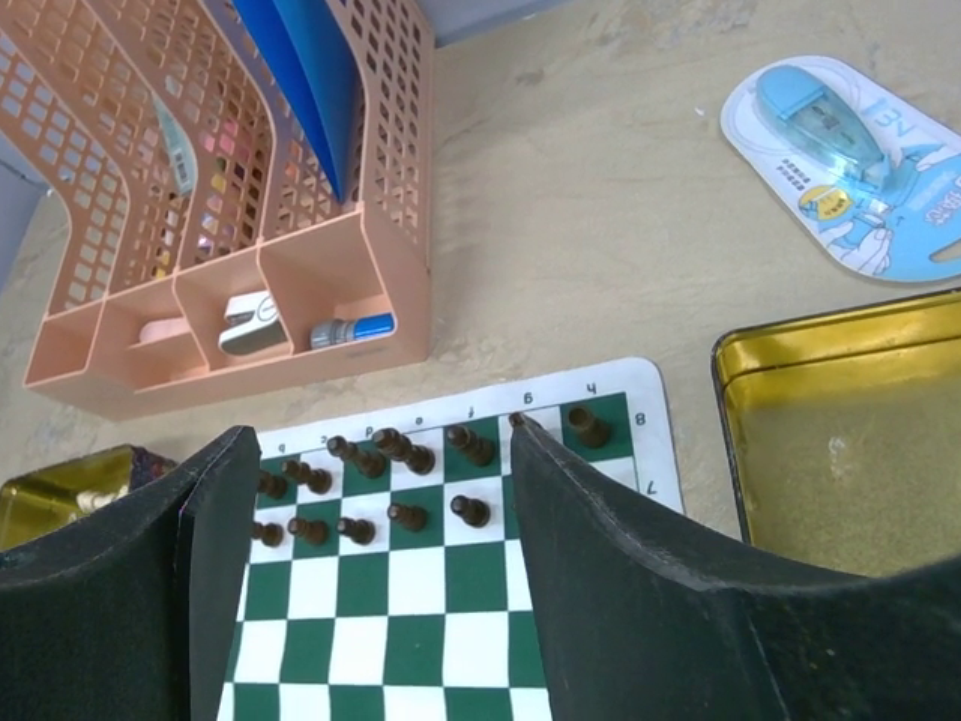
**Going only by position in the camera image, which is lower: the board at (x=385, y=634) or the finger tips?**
The board at (x=385, y=634)

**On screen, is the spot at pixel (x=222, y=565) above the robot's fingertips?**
No

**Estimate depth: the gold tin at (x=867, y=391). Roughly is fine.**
293 mm

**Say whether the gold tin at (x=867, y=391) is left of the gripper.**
No

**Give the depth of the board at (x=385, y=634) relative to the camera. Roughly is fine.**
372 mm

